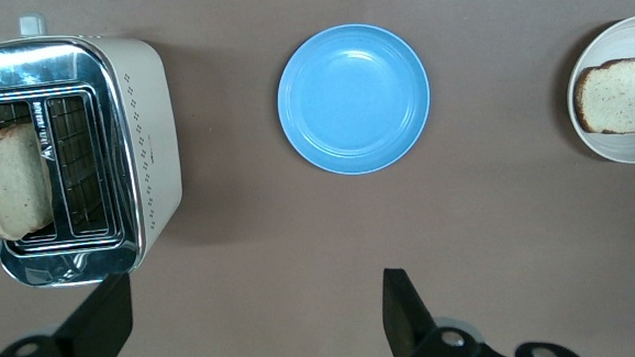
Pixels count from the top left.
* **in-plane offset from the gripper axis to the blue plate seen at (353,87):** Right: 9.7 centimeters; up: 6.8 centimeters.
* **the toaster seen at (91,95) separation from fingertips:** 29.8 centimeters.
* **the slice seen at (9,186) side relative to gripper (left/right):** Left.
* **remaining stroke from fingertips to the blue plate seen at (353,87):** 40.9 centimeters.
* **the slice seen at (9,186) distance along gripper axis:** 21.9 centimeters.
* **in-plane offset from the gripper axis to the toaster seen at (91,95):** Left: 17.1 centimeters; up: 6.4 centimeters.
